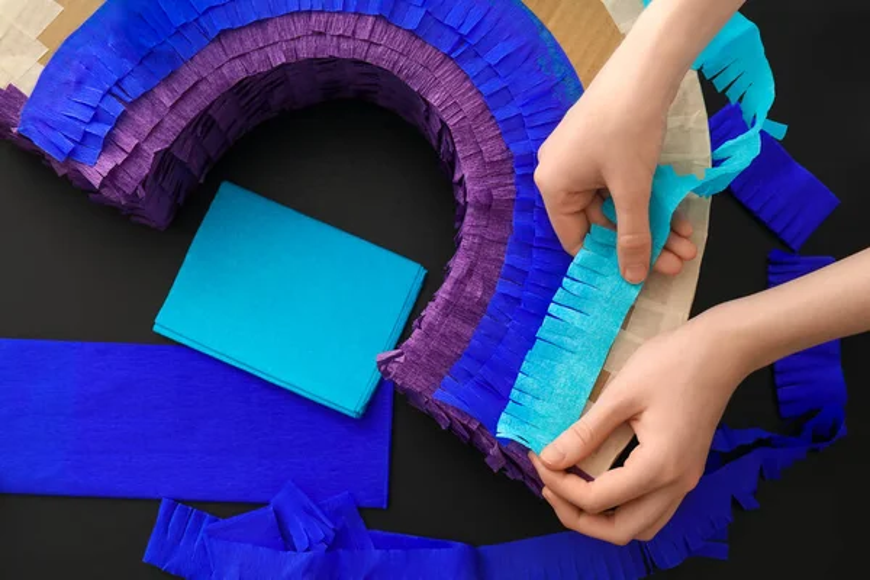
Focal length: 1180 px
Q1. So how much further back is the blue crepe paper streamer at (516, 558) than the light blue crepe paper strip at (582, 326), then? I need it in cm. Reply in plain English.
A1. Looks like 9.4 cm.

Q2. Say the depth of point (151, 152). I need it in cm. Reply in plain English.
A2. Close to 55.8 cm.

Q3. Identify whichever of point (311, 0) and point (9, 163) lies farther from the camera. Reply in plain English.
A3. I'd go with point (9, 163).

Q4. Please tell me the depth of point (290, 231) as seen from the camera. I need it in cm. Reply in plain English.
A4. Depth: 64.1 cm.

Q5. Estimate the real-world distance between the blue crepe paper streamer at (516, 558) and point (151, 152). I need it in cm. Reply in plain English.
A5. It comes to 28.0 cm.

